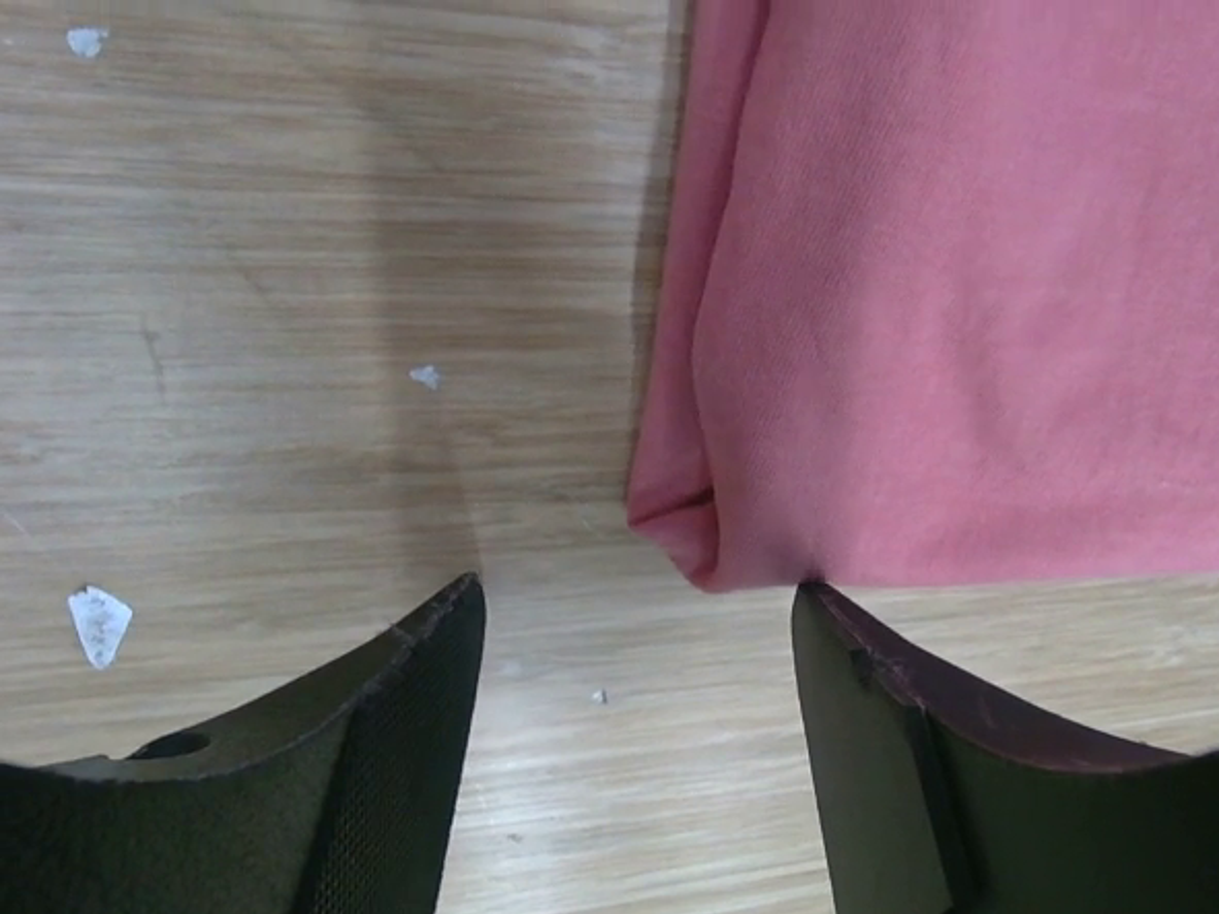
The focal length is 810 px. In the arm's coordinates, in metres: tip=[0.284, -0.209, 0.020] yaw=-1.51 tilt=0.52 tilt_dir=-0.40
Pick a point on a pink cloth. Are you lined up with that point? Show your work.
Pink cloth: at (993, 298)
Going straight down, the gripper lands at: (631, 573)
Gap right in the picture ≈ 0.053 m
Gap up in the picture ≈ 0.056 m
Picture right, in the arm's axes = (cos(yaw), sin(yaw)) = (cos(-1.51), sin(-1.51)) = (0.061, -0.998)
Picture up, in the arm's axes = (-sin(yaw), cos(yaw)) = (0.998, 0.061)
Move = gap right × picture right + gap up × picture up = 0.053 × (0.061, -0.998) + 0.056 × (0.998, 0.061) = (0.059, -0.049) m
New position = tip + move = (0.284, -0.209) + (0.059, -0.049) = (0.343, -0.258) m
Length of the move = √(0.059² + (-0.049)²) = 0.077 m
Lined up (within 0.02 m)? 0.077 ≥ 0.02, so no
